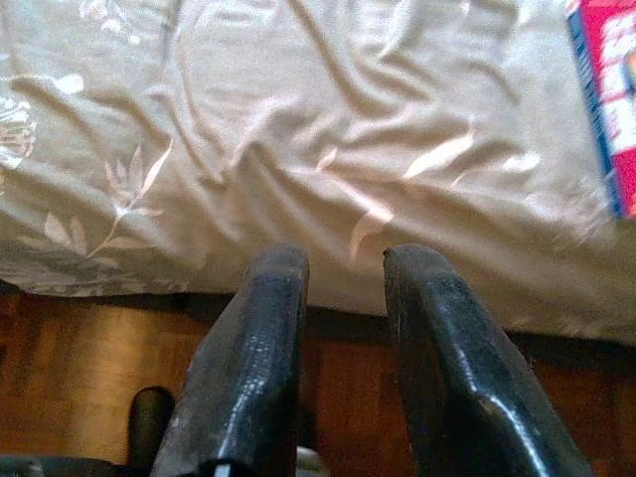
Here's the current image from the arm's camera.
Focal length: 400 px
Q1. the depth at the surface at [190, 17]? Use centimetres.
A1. 33.6cm.

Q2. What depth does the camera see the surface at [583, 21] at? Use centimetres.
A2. 35.8cm.

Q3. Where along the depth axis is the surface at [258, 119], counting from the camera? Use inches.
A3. 12.3in.

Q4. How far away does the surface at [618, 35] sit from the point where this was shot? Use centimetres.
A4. 34.7cm.

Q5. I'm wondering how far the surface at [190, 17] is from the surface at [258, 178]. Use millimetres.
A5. 159mm.

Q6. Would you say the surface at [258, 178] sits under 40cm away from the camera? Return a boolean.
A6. True

